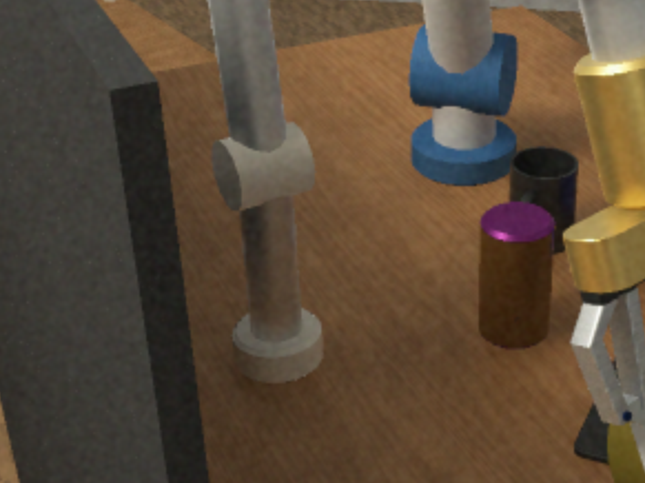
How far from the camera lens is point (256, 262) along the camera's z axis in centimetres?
107.2

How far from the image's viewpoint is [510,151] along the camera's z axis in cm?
140.1

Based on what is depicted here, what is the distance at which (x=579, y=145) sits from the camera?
4.826 feet

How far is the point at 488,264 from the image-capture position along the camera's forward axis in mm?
1102

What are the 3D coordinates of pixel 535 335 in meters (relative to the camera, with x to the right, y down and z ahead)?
(0.191, 0.086, 1.130)

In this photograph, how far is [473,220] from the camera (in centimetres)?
133.6

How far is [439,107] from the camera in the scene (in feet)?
4.55

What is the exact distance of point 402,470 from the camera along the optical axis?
1.01 m

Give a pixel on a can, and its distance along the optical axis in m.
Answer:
(515, 273), 1.091 m

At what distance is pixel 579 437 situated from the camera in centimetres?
101.8

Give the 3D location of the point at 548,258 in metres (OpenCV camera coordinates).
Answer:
(0.198, 0.015, 1.096)
